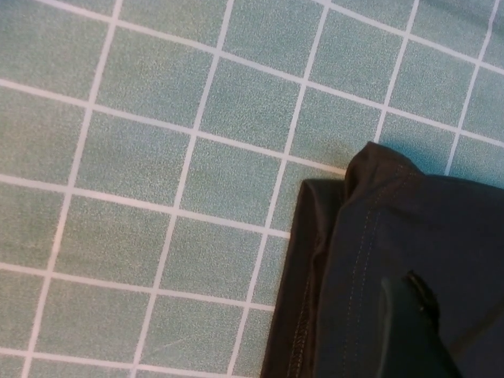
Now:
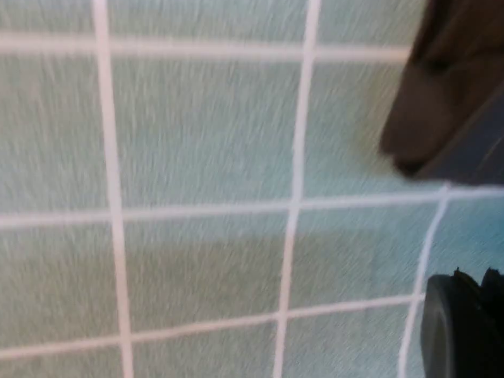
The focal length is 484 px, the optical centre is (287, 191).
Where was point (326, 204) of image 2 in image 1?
out of view
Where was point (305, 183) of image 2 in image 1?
out of view
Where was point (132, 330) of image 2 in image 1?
out of view
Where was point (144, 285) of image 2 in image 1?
out of view
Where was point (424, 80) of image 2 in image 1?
out of view
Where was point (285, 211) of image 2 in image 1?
out of view
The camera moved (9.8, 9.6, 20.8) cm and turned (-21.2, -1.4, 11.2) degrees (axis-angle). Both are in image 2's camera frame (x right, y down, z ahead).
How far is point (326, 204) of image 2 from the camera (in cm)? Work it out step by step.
Match in image 1: out of view, so can't triangulate
Depth ≈ 14.6 cm
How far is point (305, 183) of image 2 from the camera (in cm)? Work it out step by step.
Match in image 1: out of view, so can't triangulate
Depth ≈ 14.1 cm
